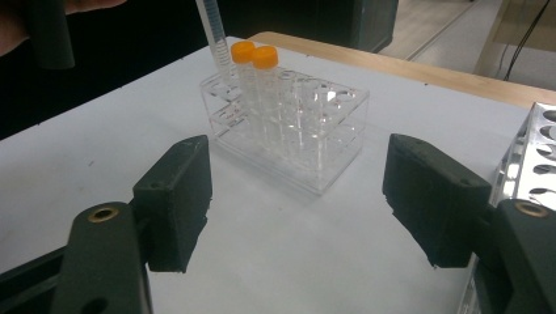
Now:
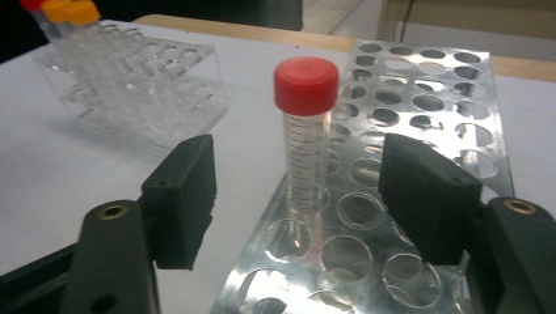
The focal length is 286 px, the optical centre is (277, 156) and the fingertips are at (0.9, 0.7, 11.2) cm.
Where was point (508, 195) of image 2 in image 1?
out of view
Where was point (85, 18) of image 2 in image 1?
[269, 64]
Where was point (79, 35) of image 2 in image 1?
[255, 76]
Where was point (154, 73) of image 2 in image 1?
[317, 118]
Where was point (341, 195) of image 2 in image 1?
out of view
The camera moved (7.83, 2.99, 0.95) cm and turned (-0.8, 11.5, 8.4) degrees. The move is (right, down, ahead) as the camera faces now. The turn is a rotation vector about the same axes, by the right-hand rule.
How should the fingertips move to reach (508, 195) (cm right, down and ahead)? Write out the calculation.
In image 1: out of view, so can't triangulate
Depth ~ 12.4 cm
Right of the camera = (x - centre x) * depth / focal length = (508 - 277) * 12.4 / 286 = 10.0 cm
Down from the camera = (y - centre y) * depth / focal length = (195 - 156) * 12.4 / 286 = 1.7 cm
From the fingertips = (right, down, depth) - fingertips = (10.0, 1.7, 12.4) - (0.9, 0.7, 11.2) = (9.1, 1.0, 1.2) cm
Would closing now pinch that exact spot? no
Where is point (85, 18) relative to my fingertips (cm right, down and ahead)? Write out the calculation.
In image 1: (269, 64)
Lens distortion: small
Corrected for the turn = (269, 64) rotated by (0.8, -11.5, -8.4) degrees = (196, 63)
Disparity in x = 196 - 85 = 111 px
Pixels from centre = 196 - 277 = -81 px
Depth = (focal length * move right - pixels from centre * move ahead) / disparity = (286 * 7.83 - (-81) * 0.95) / 111 = (2239.38 - (-76.95)) / 111 = 2316.33 / 111 = 20.9 cm
Right of the camera ~ -14.2 cm
Down from the camera ~ -10.2 cm
From the fingertips = (right, down, depth) - fingertips = (-14.2, -10.2, 20.9) - (0.9, 0.7, 11.2) = (-15.1, -10.9, 9.7) cm
Would closing now pinch that exact spot? no
